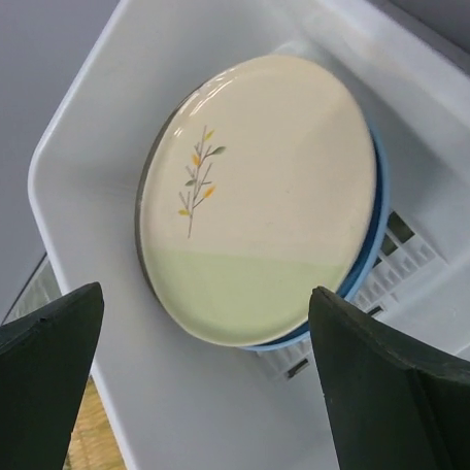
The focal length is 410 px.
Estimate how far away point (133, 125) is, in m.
0.381
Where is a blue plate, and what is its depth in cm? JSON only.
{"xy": [381, 216], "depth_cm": 23.5}
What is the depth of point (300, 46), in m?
0.347
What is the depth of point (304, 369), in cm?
35.0
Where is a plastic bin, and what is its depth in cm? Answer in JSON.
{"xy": [80, 144], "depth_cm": 37.4}
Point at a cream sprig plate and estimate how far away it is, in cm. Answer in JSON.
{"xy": [261, 197], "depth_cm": 29.0}
